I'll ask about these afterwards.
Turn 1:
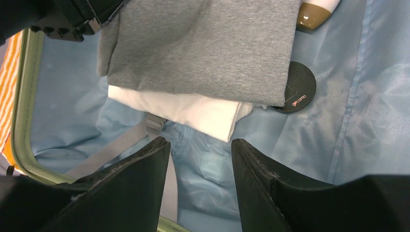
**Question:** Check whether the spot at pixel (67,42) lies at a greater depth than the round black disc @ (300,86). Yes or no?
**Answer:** yes

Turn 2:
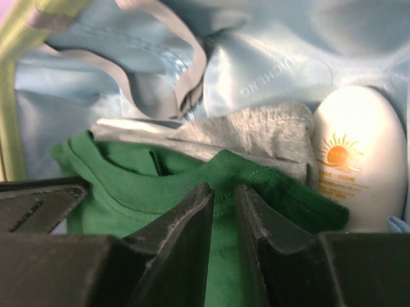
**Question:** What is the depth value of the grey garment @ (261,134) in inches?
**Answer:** 6.2

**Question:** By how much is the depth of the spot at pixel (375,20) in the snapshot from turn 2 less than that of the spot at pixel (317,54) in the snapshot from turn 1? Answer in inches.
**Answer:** 6.1

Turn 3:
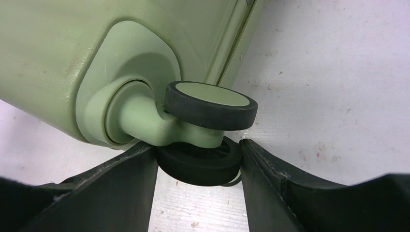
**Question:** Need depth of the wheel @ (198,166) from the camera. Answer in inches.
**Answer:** 4.0

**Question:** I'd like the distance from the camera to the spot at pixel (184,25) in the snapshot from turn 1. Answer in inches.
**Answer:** 10.5

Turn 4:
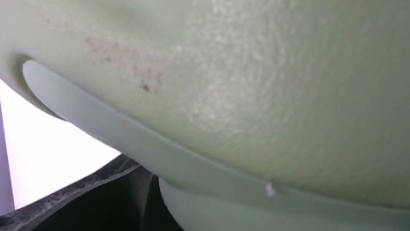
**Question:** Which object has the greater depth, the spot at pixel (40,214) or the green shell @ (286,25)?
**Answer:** spot at pixel (40,214)

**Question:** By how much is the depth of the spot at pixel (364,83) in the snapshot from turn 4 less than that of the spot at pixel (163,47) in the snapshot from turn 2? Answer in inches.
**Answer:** 6.4

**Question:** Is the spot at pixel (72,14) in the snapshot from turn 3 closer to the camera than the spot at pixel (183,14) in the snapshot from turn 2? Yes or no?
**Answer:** yes

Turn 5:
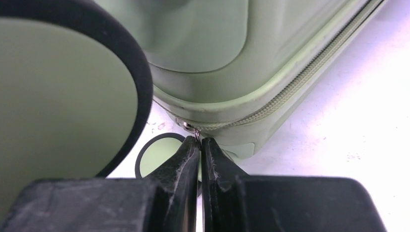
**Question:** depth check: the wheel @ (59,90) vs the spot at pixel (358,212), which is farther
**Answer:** wheel @ (59,90)

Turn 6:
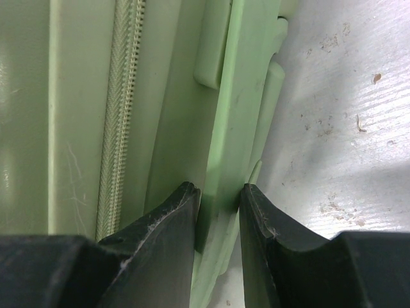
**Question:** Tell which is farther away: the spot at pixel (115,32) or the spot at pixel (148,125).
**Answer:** spot at pixel (148,125)

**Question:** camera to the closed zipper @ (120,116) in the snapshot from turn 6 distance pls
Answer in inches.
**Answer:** 4.1

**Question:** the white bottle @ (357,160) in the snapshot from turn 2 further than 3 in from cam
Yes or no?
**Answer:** yes

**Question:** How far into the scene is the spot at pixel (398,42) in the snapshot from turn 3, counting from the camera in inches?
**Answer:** 11.1

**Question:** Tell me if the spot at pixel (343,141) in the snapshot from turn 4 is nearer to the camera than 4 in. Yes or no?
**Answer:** yes

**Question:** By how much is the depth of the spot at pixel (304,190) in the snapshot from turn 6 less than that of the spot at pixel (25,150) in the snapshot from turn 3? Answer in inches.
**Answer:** 10.0

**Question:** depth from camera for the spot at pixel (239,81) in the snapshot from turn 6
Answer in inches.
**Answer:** 4.4

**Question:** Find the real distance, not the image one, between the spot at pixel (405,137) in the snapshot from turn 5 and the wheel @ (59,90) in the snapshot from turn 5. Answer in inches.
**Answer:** 11.2

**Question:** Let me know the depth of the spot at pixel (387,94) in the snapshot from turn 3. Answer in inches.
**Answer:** 10.8

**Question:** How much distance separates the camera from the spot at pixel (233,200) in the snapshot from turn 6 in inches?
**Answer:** 5.5

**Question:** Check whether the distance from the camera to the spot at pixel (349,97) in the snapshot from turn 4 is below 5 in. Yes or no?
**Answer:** yes

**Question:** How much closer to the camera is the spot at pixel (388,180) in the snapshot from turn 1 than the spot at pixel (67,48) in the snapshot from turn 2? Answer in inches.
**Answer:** 8.1

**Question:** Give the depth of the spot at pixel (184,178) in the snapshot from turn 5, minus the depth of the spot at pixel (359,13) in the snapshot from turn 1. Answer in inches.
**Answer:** -5.1

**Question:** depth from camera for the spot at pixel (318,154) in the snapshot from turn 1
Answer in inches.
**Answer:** 9.3

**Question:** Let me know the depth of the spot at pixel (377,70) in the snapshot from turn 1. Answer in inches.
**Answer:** 6.5

